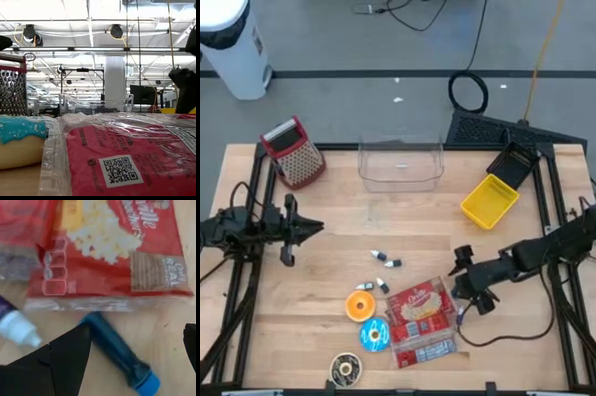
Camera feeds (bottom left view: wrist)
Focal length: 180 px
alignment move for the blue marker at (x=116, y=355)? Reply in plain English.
The in-plane displacement between the gripper axis and the blue marker at (x=116, y=355) amounts to 1.3 centimeters to the left and 2.1 centimeters down.
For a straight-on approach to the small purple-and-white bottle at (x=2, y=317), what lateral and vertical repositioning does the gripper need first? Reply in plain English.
Aligning the claw with the small purple-and-white bottle at (x=2, y=317) in the gripper's own frame takes 8.1 centimeters to the left and 0.8 centimeters up.
